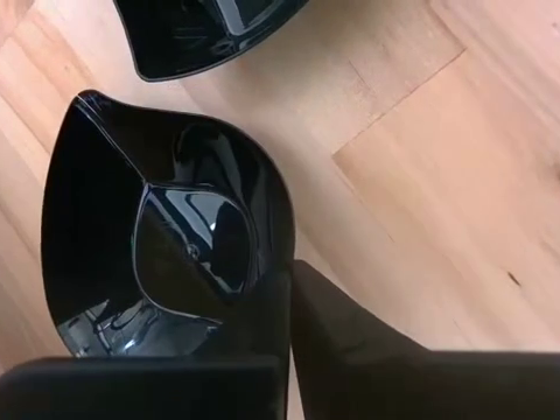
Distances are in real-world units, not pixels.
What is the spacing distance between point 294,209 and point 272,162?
0.055 feet

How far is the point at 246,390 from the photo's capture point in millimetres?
35

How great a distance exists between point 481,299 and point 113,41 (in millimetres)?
146

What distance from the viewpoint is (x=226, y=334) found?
6.3 cm

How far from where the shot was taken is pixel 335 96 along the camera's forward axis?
11.6cm

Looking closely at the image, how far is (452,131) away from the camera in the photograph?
11.1cm

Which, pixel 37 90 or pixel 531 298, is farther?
pixel 37 90

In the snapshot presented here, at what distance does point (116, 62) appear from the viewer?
12.9 centimetres

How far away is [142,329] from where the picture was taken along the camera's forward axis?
135 mm

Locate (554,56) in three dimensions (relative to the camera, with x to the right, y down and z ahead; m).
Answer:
(0.072, -0.040, 0.104)

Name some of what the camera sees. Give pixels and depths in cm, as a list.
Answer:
- teardrop plate [162,244]: 13.2 cm

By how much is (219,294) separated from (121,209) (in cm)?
4.6

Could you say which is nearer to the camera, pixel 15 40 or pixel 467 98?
pixel 467 98

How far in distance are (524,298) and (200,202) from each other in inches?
4.04

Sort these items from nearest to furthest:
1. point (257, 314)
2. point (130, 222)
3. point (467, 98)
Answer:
point (257, 314) → point (467, 98) → point (130, 222)

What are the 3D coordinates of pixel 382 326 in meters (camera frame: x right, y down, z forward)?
(0.018, 0.021, 0.070)

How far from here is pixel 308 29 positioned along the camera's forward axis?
115 millimetres

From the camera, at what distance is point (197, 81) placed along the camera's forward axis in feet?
0.41
